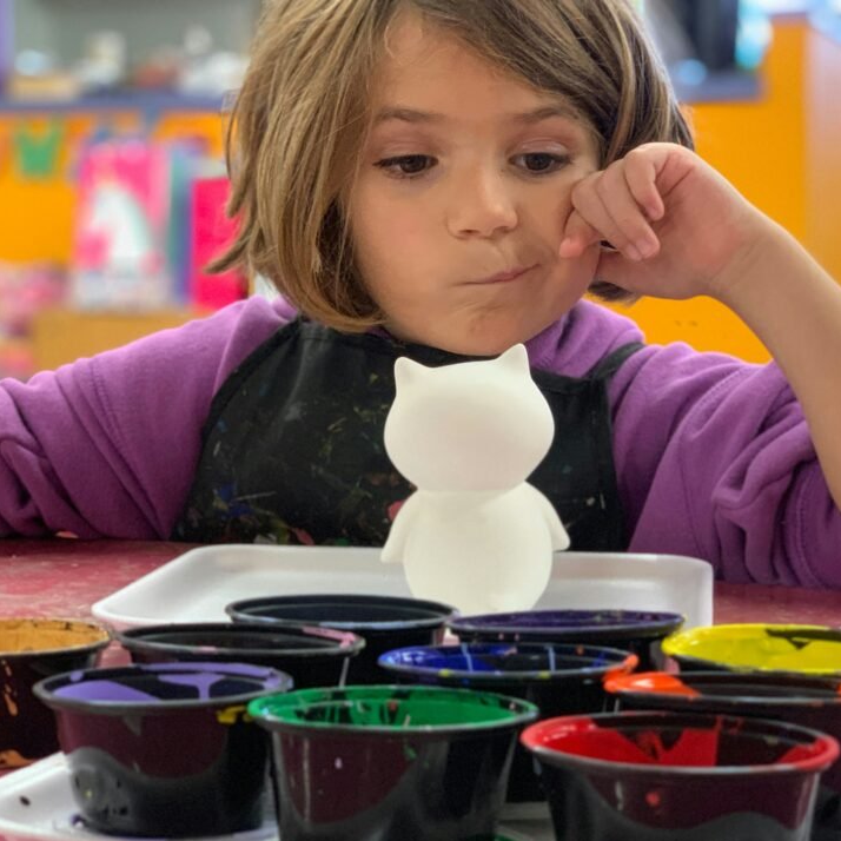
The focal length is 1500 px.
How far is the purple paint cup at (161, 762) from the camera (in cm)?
44.1
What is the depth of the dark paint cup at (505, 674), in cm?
49.2
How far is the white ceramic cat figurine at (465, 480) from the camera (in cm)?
83.5
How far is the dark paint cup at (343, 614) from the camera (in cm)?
64.1
